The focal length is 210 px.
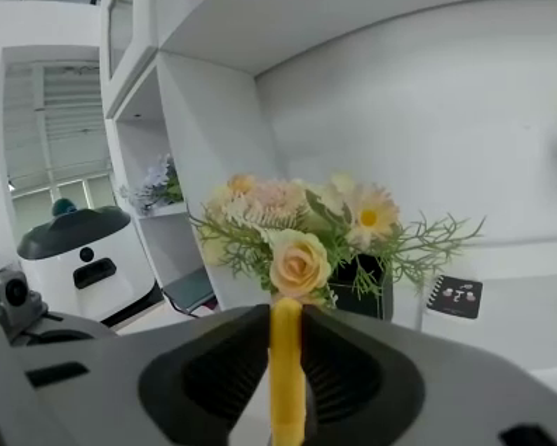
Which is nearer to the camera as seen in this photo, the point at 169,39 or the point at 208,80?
the point at 169,39

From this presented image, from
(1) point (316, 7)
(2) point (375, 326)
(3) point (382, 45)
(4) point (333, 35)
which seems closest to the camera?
(2) point (375, 326)

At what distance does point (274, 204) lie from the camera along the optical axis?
0.191 metres

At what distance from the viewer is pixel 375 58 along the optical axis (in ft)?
0.949

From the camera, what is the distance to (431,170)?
0.310 metres

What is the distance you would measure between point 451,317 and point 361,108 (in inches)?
14.98

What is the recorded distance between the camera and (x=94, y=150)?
398.4 centimetres

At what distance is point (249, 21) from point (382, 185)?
35.9 cm

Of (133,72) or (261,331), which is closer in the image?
(261,331)

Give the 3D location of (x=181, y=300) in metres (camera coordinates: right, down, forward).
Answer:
(-0.192, 0.157, 0.395)

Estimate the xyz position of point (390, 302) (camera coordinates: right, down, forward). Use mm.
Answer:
(165, 121, 287)

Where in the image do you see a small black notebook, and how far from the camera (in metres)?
(455, 295), 0.282 metres

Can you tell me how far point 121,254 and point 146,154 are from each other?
1.713 ft

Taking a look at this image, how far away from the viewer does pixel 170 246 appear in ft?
1.753

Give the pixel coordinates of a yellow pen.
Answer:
(286, 386)

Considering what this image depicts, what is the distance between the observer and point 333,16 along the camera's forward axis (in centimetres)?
23.9

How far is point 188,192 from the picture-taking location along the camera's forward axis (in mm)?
308

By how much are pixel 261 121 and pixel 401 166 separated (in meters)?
0.309

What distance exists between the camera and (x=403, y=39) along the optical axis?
25.0 centimetres
